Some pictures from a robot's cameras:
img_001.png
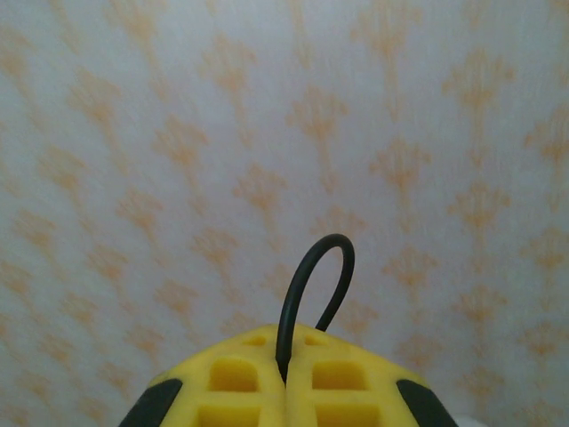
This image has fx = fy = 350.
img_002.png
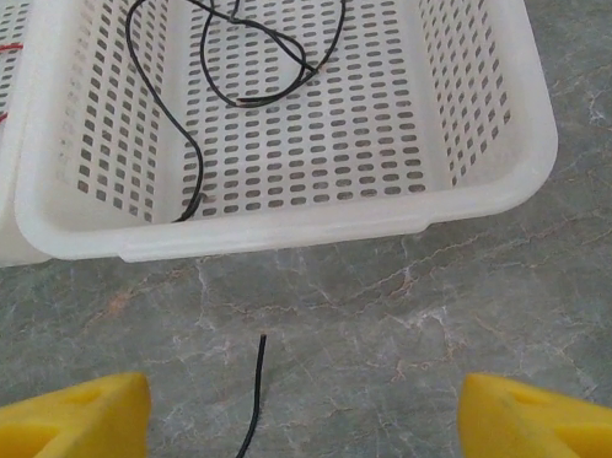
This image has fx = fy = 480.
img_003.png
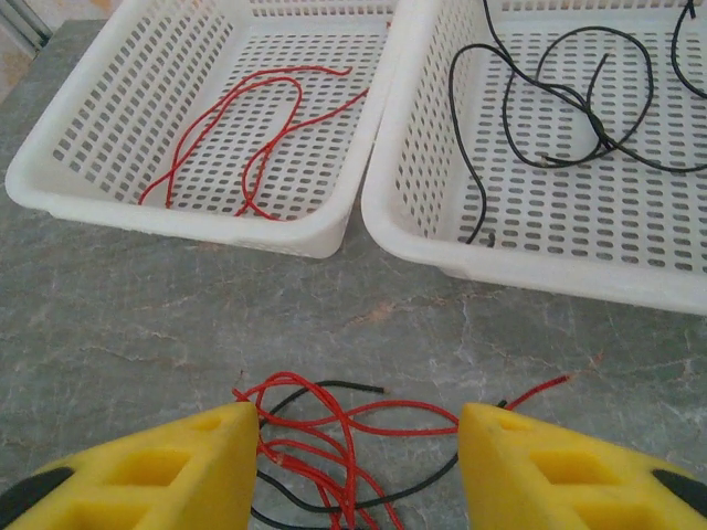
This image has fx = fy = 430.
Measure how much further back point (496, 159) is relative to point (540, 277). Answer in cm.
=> About 14.9 cm
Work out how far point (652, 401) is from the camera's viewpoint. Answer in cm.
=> About 25.8 cm
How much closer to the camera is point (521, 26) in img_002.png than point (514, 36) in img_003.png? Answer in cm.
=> 17.8 cm
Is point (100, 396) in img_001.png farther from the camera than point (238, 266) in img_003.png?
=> Yes
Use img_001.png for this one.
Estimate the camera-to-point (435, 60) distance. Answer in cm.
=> About 30.1 cm
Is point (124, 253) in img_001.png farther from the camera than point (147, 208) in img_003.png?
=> Yes
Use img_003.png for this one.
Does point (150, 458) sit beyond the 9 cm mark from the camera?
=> No
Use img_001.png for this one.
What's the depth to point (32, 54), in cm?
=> About 33.4 cm
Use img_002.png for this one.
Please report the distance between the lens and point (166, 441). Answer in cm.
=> About 29.3 cm
